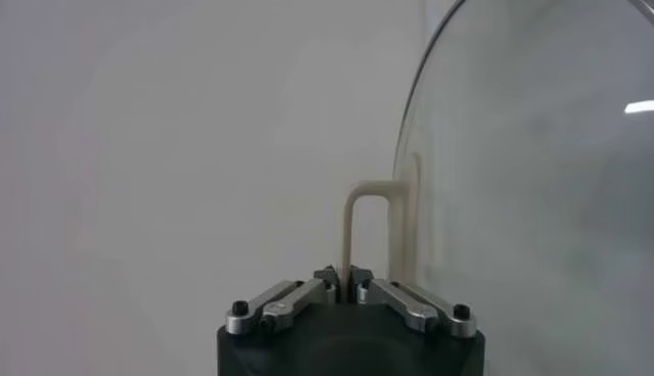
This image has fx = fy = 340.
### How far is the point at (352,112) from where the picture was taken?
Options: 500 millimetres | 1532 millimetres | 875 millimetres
500 millimetres

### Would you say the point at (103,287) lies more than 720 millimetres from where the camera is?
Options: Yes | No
No

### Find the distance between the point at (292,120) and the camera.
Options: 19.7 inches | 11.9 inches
19.7 inches

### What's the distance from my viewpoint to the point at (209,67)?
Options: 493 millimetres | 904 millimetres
493 millimetres

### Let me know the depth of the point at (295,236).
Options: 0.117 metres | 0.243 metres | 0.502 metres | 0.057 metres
0.502 metres

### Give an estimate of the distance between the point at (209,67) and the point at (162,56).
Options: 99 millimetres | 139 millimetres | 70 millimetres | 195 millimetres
70 millimetres

